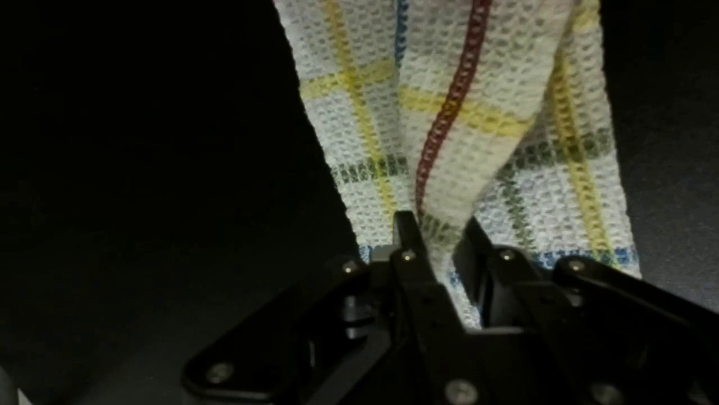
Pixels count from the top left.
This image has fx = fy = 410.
> depth from camera for the towel at column 460, row 123
14.4 cm
> How far is point column 374, row 225 from where the picture was taken?
20.2 cm
> From where this photo was taken, how far away is point column 603, row 54?
15.0 cm
> Less than 20 cm between the lens and point column 128, row 371?
no
> Tell which is farther away: point column 704, row 217 or point column 523, row 313.
point column 704, row 217
> Estimate the real-world distance between the towel at column 460, row 123 and point column 128, row 371.
39.3 cm
> What's the spatial distance between point column 603, row 54 and point column 374, row 225?
11.7 cm
